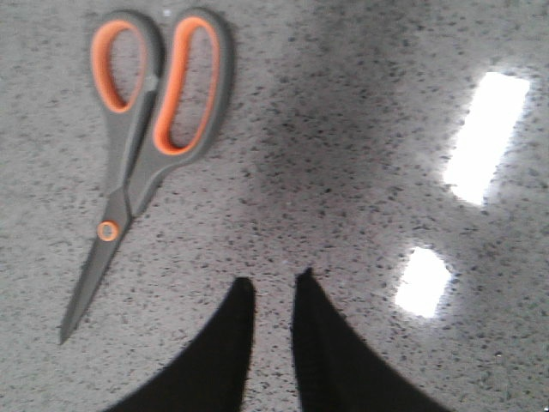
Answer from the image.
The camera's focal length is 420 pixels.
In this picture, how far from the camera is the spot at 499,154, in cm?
17.5 centimetres
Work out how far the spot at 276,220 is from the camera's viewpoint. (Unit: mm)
207 millimetres
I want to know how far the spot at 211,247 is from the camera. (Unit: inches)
8.6 inches
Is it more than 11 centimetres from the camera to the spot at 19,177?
yes
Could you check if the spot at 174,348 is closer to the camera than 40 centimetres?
yes
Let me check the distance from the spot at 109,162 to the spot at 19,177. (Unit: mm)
69 millimetres
